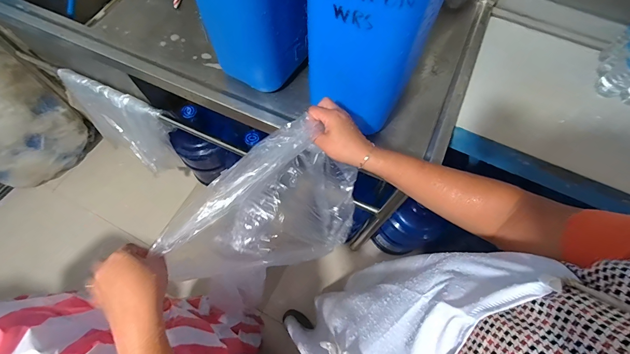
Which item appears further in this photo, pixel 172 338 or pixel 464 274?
pixel 172 338

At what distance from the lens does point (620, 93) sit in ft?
2.381

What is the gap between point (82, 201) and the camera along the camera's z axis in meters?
1.464

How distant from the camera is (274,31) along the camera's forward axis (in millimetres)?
528

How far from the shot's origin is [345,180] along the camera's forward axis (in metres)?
0.570

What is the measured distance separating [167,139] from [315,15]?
0.889 metres

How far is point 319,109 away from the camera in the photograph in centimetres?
46.8

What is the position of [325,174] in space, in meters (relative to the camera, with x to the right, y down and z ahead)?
(0.020, -0.005, 0.554)

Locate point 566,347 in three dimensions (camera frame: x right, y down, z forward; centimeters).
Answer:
(15.7, 10.6, 18.6)

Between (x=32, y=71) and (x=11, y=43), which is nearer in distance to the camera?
(x=11, y=43)

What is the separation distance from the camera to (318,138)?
0.454 metres

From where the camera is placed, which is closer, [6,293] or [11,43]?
[11,43]

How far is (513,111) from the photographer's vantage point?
790mm

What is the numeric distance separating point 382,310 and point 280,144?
26.1 centimetres

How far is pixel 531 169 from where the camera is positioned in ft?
2.277

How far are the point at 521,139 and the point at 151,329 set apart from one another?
91.0cm

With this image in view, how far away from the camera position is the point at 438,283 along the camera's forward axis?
0.287 metres

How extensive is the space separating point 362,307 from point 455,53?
2.156 ft

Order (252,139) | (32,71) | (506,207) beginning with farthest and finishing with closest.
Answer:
(32,71), (252,139), (506,207)

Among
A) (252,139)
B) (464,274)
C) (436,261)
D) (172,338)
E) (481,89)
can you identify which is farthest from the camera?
(252,139)

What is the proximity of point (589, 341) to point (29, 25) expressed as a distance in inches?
45.61

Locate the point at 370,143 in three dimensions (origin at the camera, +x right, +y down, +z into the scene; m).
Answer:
(0.083, -0.050, 0.449)

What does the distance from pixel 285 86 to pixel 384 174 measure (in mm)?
351
